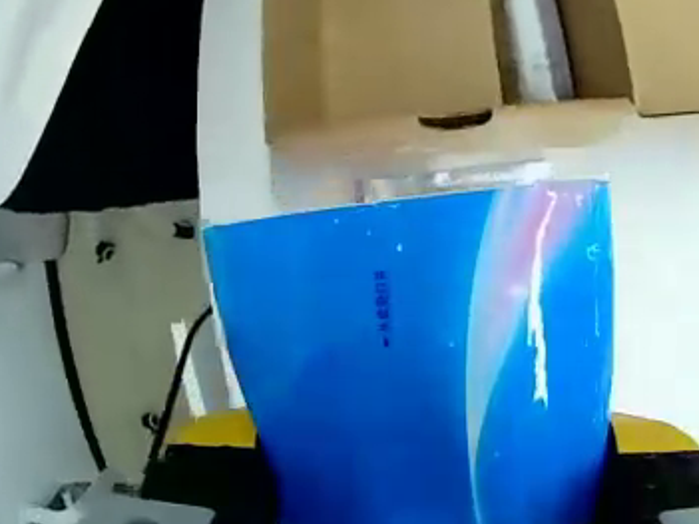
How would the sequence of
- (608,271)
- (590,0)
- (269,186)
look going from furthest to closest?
(269,186) > (590,0) > (608,271)

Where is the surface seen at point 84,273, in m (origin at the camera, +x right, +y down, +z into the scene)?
(-0.944, 0.061, 1.273)

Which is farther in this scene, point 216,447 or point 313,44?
point 313,44

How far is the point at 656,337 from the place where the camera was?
217mm

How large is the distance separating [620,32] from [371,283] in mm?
153

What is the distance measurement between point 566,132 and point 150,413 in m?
1.481

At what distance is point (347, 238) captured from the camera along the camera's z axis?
0.078m

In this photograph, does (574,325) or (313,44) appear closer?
(574,325)

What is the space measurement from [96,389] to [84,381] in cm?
7.0

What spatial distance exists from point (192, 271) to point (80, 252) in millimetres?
511

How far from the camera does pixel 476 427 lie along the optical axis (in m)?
0.072

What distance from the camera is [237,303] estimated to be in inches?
3.43

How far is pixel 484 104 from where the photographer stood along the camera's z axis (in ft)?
0.738

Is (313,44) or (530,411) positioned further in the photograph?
(313,44)

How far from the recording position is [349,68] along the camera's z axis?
240mm

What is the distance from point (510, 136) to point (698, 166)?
0.500 feet

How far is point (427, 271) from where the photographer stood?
0.242 feet

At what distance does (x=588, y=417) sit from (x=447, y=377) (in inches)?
1.22

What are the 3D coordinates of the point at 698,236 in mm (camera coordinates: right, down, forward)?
(224, -12, 204)

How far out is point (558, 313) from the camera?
69 mm

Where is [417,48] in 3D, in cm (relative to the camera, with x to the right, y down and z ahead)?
(3.8, -13.0, 23.0)

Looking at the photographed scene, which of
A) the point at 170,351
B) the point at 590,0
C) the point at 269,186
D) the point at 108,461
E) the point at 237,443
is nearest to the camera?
the point at 237,443

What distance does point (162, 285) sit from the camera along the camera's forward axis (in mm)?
1195
